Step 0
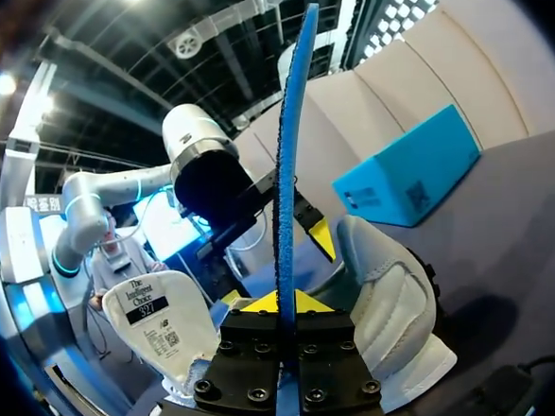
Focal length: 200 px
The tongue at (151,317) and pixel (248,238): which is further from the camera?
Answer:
pixel (248,238)
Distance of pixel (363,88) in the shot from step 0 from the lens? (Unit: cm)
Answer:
177.7 cm
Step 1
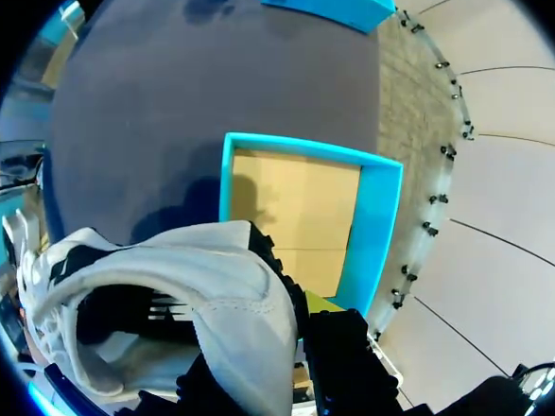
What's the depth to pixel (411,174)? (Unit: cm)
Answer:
139.1 cm
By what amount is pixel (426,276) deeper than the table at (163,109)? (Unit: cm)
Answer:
109.3 cm
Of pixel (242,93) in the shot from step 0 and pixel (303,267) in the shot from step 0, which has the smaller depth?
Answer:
pixel (303,267) in the shot from step 0
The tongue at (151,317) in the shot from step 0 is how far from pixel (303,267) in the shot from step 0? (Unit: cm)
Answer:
45.2 cm
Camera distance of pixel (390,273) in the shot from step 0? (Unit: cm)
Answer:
8.7 cm
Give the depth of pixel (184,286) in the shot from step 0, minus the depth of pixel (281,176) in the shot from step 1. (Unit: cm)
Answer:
-27.3 cm
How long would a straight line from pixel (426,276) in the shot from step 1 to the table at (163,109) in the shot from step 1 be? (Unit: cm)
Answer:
216.2 cm
